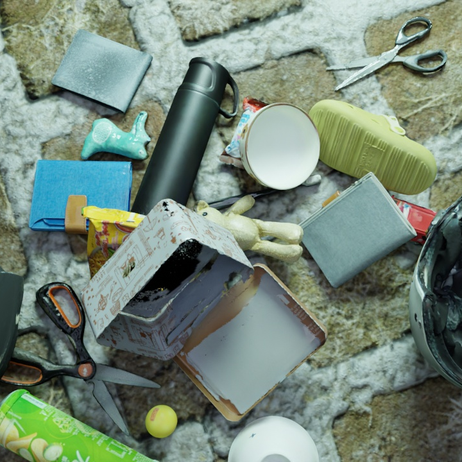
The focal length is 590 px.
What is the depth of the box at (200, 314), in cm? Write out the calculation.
Edges: (121, 243), (274, 389)
Actual size ≈ 26.2 cm
Size in pixels = √((274 − 121)² + (389 − 243)²) = 211 px
Distance = focal length × actual size ÷ size in pixels = 590 × 26.2 ÷ 211 = 73.3 cm
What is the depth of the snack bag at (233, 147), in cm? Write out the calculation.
Edges: (255, 98), (231, 165)
Actual size ≈ 10.0 cm
Size in pixels = √((255 − 231)² + (165 − 98)²) = 71 px
Distance = focal length × actual size ÷ size in pixels = 590 × 10.0 ÷ 71 = 83.1 cm
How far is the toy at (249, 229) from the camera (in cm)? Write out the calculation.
Edges: (201, 200), (298, 259)
Actual size ≈ 15.1 cm
Size in pixels = √((298 − 201)² + (259 − 200)²) = 114 px
Distance = focal length × actual size ÷ size in pixels = 590 × 15.1 ÷ 114 = 78.1 cm
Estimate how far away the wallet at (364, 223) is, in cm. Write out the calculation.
Edges: (313, 259), (396, 203)
Actual size ≈ 13.3 cm
Size in pixels = √((396 − 313)² + (259 − 203)²) = 100 px
Distance = focal length × actual size ÷ size in pixels = 590 × 13.3 ÷ 100 = 78.5 cm
